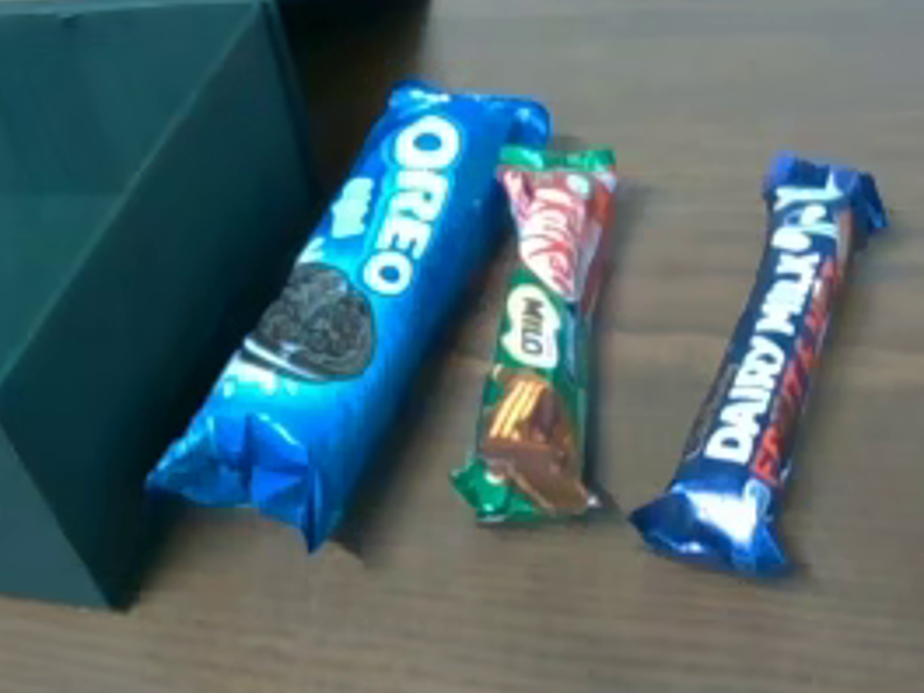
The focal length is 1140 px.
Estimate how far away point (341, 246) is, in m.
0.313
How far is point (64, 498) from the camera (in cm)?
26.8
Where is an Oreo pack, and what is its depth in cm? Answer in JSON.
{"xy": [274, 446], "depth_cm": 27.3}
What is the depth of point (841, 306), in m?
0.322
